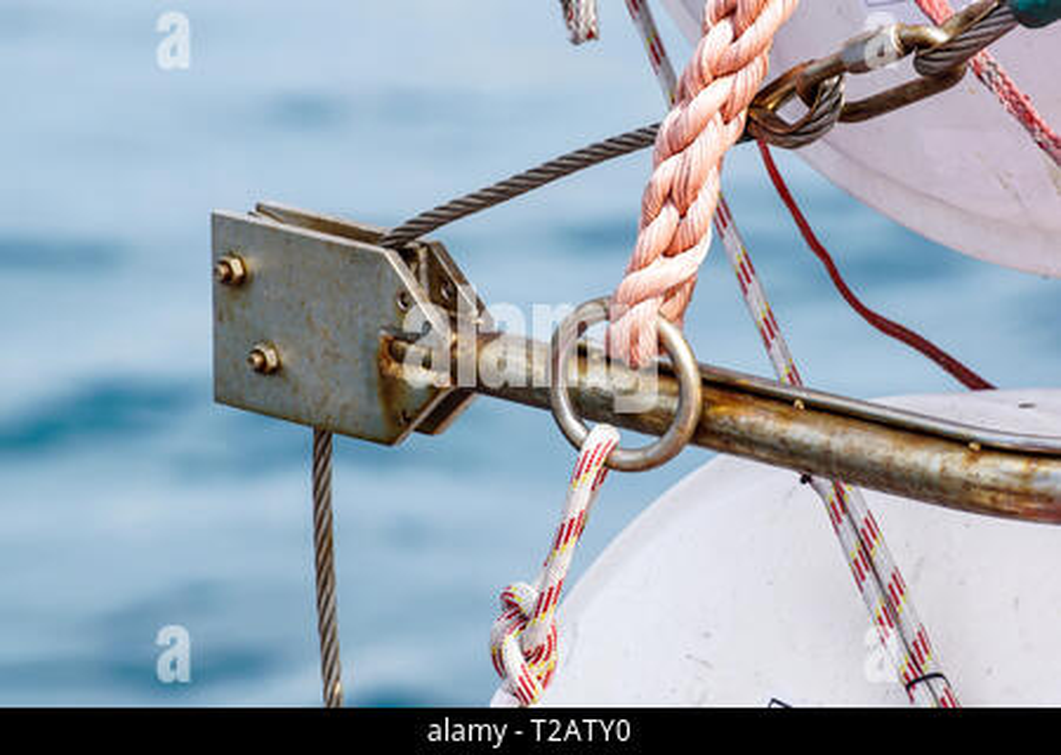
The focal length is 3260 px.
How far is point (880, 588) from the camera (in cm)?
194.4
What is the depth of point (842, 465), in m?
1.447
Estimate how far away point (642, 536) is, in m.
2.148
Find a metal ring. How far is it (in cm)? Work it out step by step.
Location: (682, 406)
Edges: (552, 336), (689, 440)
Apparent size = sqrt((689 - 552)^2 + (440 - 336)^2) = 172 px
Real size: about 7.7 cm
Distance = focal length * real size / apparent size = 3260 * 7.7 / 172 = 145.9 cm
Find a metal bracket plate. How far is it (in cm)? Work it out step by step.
Location: (328, 322)
Edges: (213, 251), (465, 406)
Apparent size = sqrt((465 - 213)^2 + (406 - 251)^2) = 296 px
Real size: about 14.6 cm
Distance = focal length * real size / apparent size = 3260 * 14.6 / 296 = 160.8 cm
